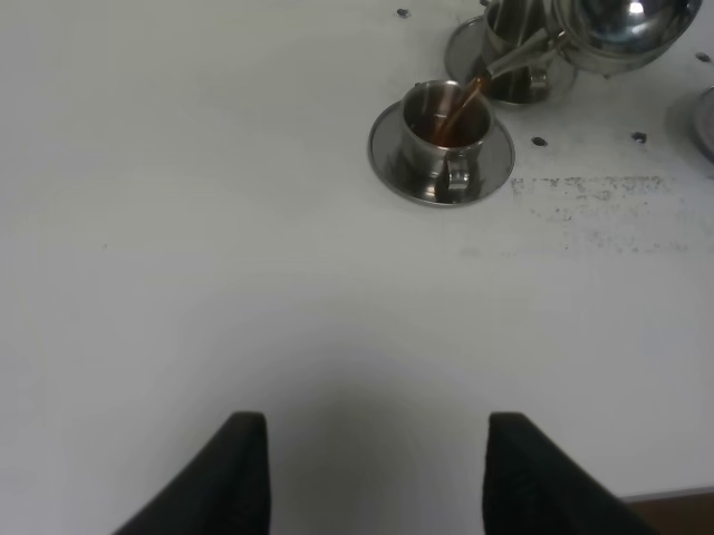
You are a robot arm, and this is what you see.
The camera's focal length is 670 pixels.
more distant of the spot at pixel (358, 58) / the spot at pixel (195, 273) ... The spot at pixel (358, 58)
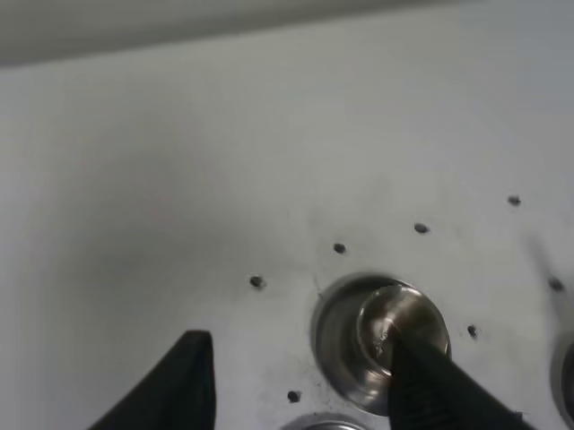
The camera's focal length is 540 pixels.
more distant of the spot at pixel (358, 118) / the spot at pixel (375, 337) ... The spot at pixel (358, 118)
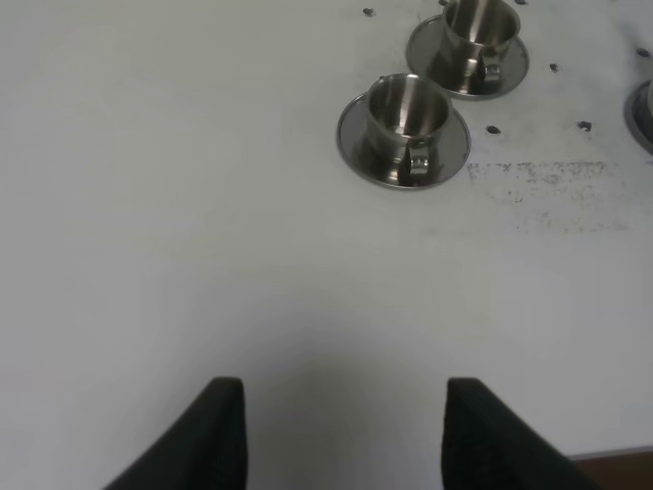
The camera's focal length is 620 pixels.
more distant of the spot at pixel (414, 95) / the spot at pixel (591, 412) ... The spot at pixel (414, 95)
